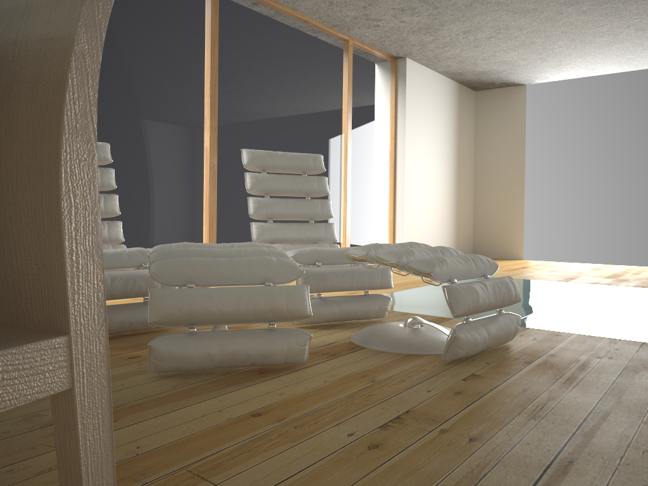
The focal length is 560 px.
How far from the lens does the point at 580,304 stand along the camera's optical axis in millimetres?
3693

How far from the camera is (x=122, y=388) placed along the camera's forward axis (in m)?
1.78

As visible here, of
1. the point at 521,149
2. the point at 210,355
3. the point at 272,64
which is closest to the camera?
the point at 210,355

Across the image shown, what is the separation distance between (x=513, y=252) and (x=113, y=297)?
258 inches

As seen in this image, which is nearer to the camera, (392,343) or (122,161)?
(392,343)

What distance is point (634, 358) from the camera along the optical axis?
7.39 feet

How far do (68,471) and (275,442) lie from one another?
0.89 metres

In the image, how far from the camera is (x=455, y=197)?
7.77 metres

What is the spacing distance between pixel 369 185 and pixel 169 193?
108 inches

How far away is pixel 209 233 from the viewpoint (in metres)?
4.37

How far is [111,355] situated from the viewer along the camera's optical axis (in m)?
2.19

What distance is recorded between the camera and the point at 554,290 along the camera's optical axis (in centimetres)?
446

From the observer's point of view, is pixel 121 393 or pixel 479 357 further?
pixel 479 357

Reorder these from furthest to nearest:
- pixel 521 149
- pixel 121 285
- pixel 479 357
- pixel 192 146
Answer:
pixel 521 149 → pixel 192 146 → pixel 121 285 → pixel 479 357

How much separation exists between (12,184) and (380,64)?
6225 millimetres

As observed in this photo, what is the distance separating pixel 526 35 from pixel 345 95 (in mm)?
1947

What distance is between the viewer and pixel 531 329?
9.28 feet

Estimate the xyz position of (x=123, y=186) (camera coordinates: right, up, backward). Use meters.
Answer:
(-1.35, 0.27, -3.79)

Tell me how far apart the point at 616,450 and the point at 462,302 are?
32.0 inches

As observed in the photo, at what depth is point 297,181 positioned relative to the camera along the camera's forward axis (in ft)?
11.4

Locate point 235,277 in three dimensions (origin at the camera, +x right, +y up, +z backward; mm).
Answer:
(-323, -188, -2052)

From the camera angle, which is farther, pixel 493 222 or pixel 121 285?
pixel 493 222

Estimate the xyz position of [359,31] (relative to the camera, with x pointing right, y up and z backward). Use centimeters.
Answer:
(36, 198, -571)
